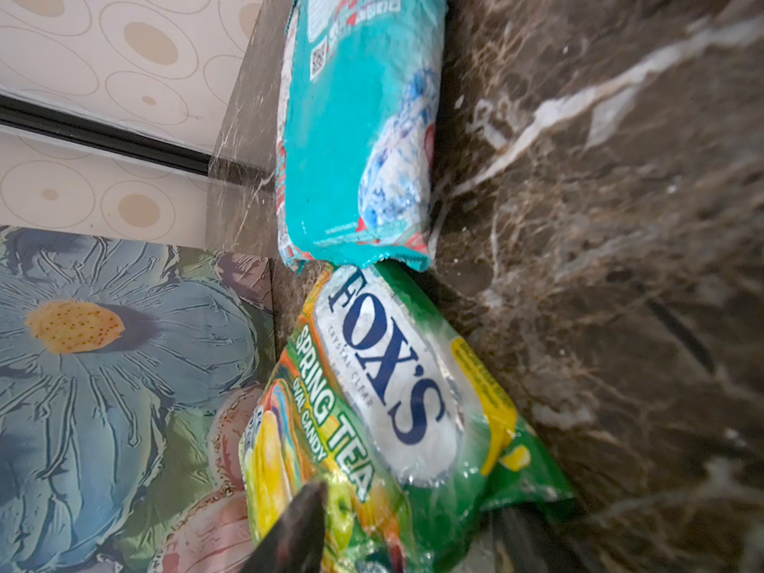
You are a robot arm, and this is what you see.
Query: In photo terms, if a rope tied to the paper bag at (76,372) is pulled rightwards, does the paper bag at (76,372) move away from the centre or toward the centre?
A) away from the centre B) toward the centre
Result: B
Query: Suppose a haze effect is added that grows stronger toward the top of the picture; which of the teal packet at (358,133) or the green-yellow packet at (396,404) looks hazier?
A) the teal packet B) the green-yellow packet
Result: A
